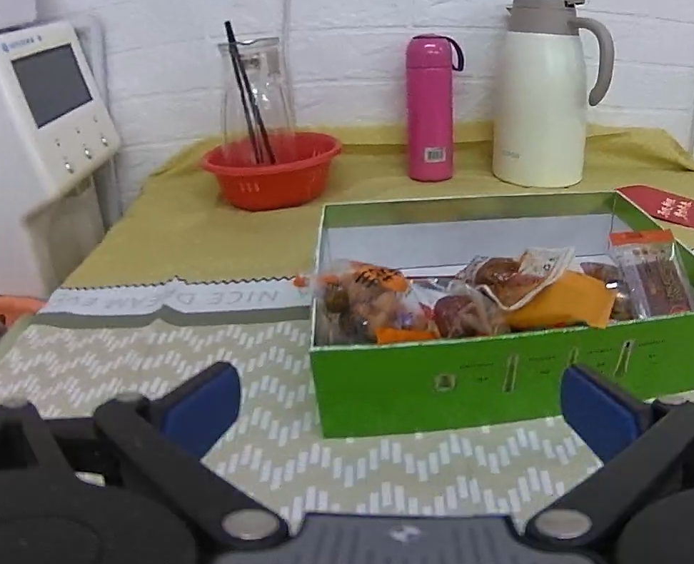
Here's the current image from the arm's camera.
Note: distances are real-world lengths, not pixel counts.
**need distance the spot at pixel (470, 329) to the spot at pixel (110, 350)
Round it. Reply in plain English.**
The direct distance between the spot at pixel (470, 329) and the spot at pixel (110, 350) works out to 0.29 meters.

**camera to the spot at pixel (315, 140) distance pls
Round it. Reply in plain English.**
The spot at pixel (315, 140) is at a depth of 0.72 meters.

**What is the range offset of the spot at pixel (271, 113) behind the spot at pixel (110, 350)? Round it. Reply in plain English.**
The difference in camera distance, the spot at pixel (271, 113) minus the spot at pixel (110, 350), is 0.23 meters.

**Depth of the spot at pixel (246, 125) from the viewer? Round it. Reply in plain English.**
Along the camera's viewing axis, the spot at pixel (246, 125) is 0.63 meters out.

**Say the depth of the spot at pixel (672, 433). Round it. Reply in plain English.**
The spot at pixel (672, 433) lies at roughly 0.08 meters from the camera.

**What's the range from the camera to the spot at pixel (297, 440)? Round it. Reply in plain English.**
The camera's distance to the spot at pixel (297, 440) comes out to 0.31 meters.

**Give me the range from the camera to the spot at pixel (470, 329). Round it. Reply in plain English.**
Looking through the camera, the spot at pixel (470, 329) is about 0.29 meters away.

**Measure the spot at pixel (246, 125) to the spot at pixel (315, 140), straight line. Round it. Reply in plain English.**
Measured in 3D, the distance from the spot at pixel (246, 125) to the spot at pixel (315, 140) is 0.12 meters.

